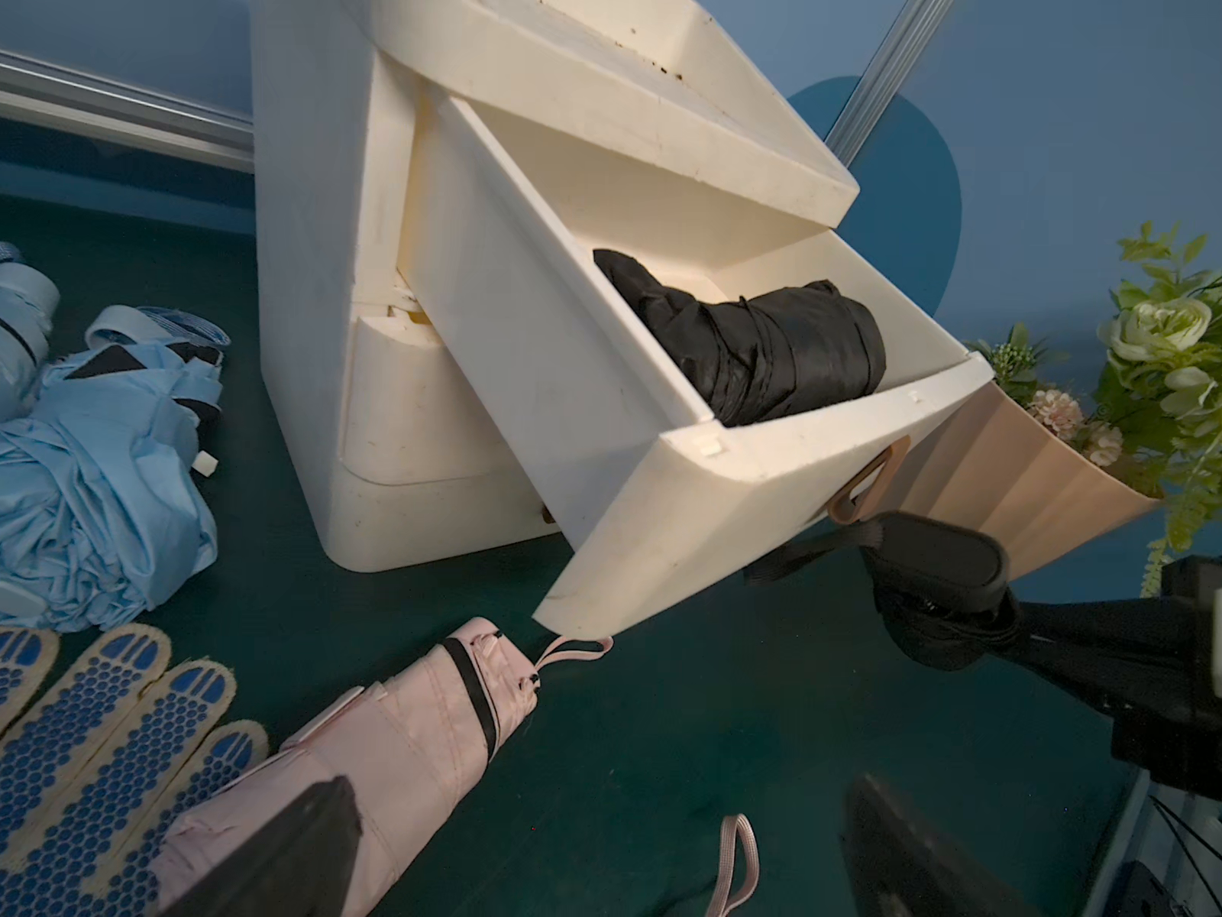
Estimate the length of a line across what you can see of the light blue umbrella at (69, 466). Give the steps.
Actual span ≈ 12.7 cm
Endpoints: (55, 629), (80, 354)
Span in pixels = sqrt((80 - 55)^2 + (629 - 354)^2) = 276 px
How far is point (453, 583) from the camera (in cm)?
30.8
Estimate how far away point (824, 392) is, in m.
0.23
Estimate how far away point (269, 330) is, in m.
0.31
